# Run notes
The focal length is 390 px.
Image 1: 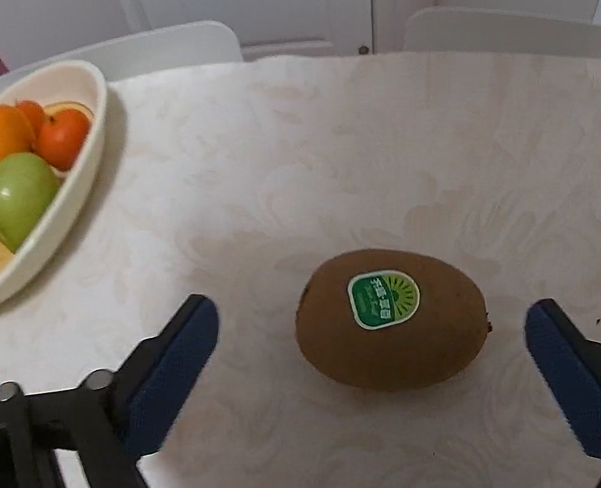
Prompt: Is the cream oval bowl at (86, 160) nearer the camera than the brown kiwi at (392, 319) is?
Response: No

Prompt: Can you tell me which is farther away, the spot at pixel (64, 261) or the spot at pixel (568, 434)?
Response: The spot at pixel (64, 261)

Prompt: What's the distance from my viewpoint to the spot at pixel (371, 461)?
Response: Around 4.7in

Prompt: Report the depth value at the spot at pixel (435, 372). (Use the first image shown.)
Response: Around 4.3in

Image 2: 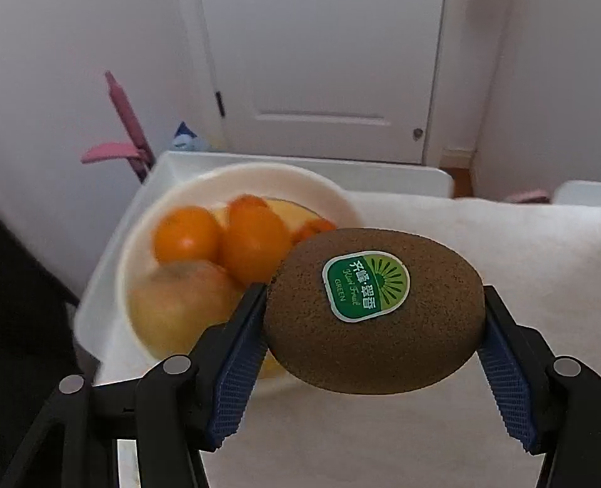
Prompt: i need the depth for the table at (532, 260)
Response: Around 10.9in

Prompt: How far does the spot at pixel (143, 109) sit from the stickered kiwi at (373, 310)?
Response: Around 42.4in

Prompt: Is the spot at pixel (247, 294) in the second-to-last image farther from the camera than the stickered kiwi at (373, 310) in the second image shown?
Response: Yes

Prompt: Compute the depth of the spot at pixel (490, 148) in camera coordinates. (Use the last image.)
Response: Around 42.1in

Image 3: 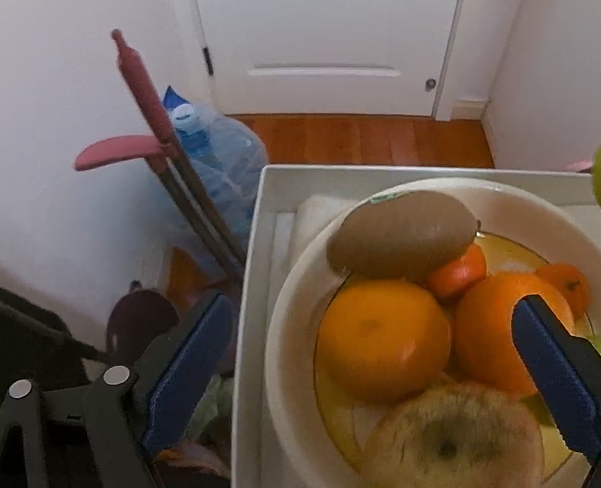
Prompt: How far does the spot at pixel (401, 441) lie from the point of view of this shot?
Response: Around 4.8in

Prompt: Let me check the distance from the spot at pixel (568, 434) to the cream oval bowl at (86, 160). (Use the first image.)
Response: Around 9.6in

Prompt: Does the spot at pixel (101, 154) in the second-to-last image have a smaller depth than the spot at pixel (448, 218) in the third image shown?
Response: No

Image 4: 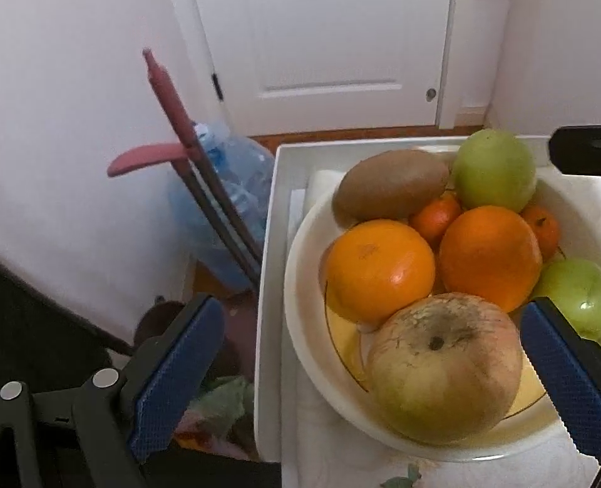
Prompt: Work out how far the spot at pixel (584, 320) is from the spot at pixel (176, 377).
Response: Around 7.2in

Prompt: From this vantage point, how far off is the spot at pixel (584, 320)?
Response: Around 6.0in

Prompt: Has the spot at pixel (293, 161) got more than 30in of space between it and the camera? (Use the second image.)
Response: No

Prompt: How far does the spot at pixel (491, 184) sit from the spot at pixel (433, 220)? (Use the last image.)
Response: Around 1.6in

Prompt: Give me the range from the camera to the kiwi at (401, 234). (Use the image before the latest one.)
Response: Around 6.1in

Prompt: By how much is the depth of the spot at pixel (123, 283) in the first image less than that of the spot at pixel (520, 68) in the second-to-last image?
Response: 27.6in

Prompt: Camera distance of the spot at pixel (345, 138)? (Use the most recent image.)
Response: Around 52.4in

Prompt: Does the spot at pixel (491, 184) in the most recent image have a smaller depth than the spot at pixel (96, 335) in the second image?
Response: Yes

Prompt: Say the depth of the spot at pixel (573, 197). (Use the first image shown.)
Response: Around 5.8in

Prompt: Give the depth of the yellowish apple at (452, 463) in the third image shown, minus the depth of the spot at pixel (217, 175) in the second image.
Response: -8.7in

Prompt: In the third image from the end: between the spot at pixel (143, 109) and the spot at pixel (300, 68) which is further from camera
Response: The spot at pixel (300, 68)

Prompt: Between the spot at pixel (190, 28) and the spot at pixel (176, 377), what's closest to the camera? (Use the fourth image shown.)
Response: The spot at pixel (176, 377)

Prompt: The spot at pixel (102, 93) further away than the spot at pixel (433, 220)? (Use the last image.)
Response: Yes

